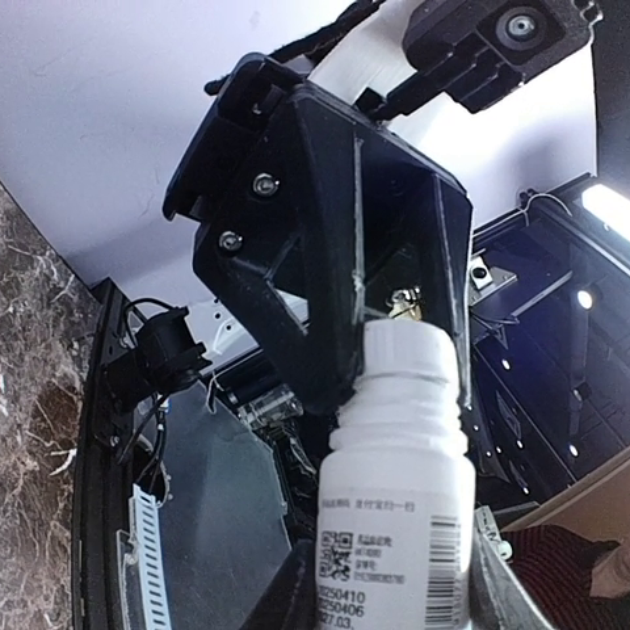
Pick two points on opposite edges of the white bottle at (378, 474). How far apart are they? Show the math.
True size ≈ 3.0 cm
Edge pixels: (320, 472), (474, 478)
Apparent size = √((474 − 320)² + (478 − 472)²) = 154 px
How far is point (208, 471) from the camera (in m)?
0.638
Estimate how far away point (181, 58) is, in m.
0.489
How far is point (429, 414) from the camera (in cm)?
8.6
